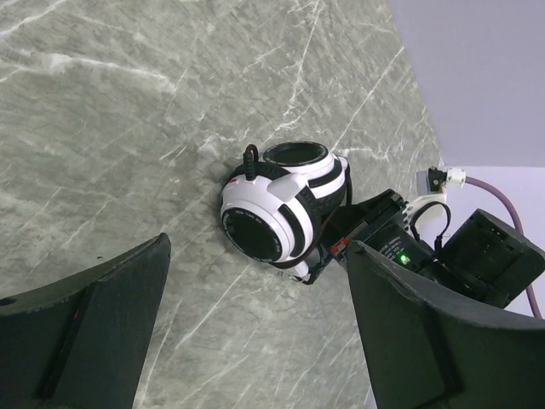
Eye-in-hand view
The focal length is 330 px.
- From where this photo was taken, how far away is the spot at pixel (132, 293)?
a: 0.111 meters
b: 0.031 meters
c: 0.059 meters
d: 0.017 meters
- a
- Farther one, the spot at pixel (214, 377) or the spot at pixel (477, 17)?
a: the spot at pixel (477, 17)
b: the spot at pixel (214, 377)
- a
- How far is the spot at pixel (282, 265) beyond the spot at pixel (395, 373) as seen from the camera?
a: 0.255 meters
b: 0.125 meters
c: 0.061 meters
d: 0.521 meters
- a
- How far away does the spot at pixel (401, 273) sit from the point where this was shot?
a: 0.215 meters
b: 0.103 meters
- b
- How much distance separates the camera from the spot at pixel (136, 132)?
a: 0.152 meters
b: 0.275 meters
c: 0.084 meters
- b
